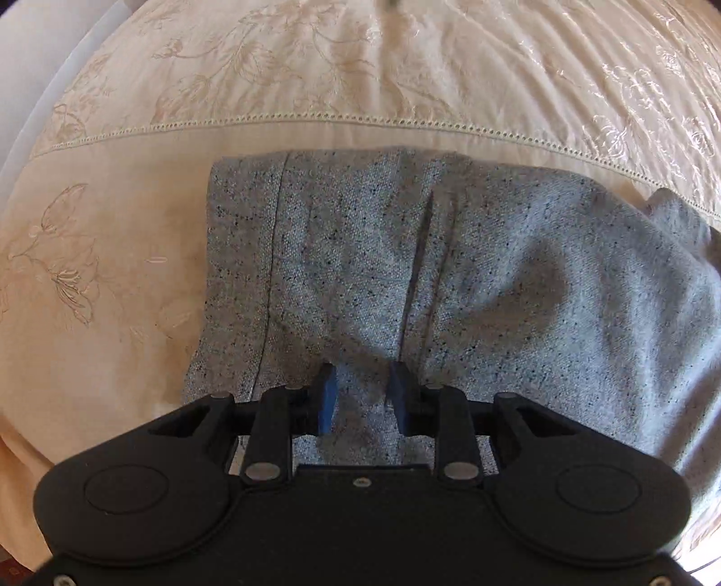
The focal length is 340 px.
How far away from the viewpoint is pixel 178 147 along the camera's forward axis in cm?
18.5

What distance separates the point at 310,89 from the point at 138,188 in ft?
0.442

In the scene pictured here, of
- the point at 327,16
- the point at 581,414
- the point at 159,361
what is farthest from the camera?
the point at 327,16

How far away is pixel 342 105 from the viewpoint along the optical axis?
0.609 ft

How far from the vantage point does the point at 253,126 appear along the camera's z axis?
18.5cm

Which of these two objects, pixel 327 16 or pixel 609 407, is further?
pixel 327 16

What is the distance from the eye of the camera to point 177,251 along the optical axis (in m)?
0.173

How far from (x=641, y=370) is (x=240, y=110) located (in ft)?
0.939

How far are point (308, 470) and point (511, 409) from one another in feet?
0.187

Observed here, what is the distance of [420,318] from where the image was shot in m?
0.138

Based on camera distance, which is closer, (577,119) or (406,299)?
(406,299)

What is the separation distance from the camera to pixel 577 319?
131 millimetres

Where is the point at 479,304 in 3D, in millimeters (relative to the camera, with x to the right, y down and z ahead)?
(47, 3, 135)

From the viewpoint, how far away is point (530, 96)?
180mm

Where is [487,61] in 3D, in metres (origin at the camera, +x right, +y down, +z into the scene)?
(0.087, -0.170, 0.186)

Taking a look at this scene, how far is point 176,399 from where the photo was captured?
16.0 cm

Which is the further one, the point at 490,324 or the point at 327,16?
the point at 327,16

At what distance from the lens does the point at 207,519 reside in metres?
0.044

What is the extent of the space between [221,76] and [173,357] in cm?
20.1

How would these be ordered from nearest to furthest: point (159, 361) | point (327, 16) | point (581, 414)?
1. point (581, 414)
2. point (159, 361)
3. point (327, 16)

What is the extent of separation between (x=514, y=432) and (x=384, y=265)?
3.33 inches

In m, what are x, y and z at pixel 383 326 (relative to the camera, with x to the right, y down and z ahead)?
(0.007, 0.012, 0.139)

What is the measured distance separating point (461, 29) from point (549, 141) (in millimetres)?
121
